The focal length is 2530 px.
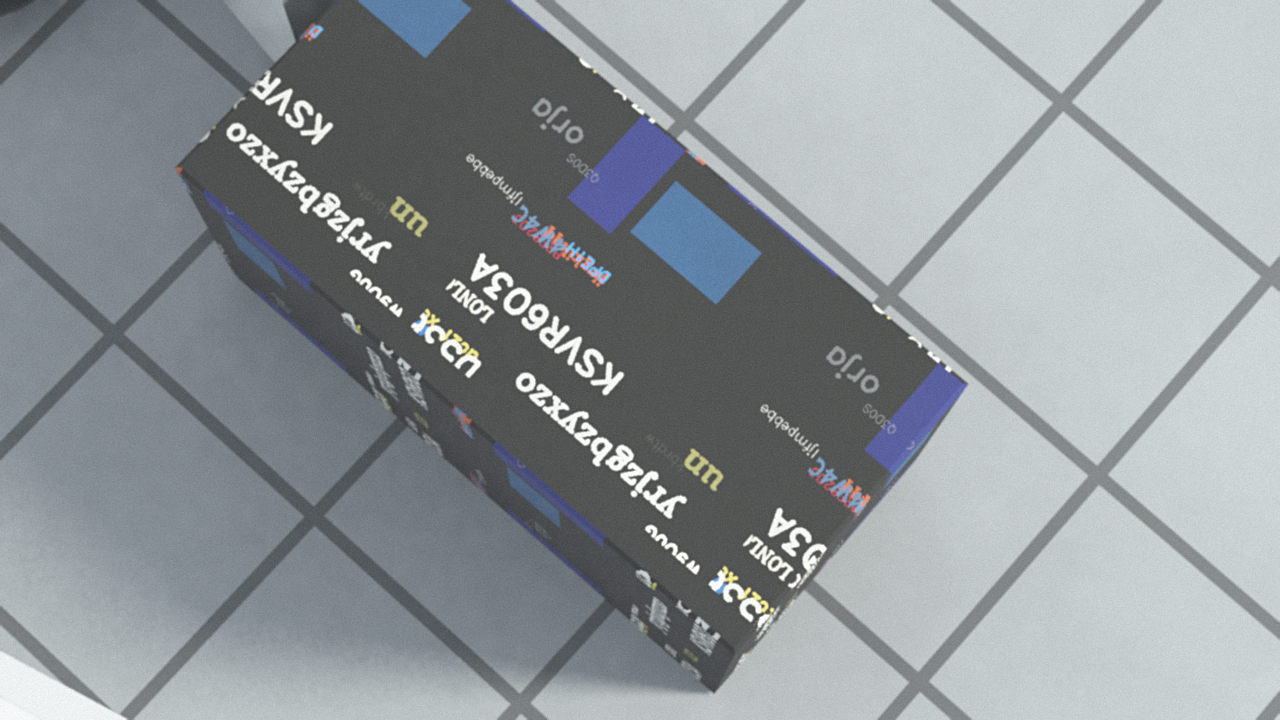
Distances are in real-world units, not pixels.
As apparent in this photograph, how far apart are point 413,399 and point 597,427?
46 mm

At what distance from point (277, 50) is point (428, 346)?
101 millimetres

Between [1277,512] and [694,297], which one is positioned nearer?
[694,297]

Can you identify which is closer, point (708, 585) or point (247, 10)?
point (708, 585)

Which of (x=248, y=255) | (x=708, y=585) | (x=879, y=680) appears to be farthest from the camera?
(x=879, y=680)

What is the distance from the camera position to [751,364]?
43.4 cm

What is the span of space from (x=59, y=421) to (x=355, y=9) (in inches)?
4.56

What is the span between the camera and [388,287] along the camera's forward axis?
1.429 feet

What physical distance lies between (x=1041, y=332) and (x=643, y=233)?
11.2cm

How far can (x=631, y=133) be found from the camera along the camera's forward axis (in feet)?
1.451

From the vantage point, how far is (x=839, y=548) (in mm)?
500

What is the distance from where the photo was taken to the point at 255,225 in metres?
0.438

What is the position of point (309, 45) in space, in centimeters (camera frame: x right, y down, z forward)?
(-5.8, -5.5, 44.5)

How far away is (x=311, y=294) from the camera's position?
444 mm

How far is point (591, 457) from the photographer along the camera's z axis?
43.0 centimetres

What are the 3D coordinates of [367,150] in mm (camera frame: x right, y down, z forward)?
(-47, -36, 441)

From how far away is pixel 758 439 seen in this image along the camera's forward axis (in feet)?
1.414
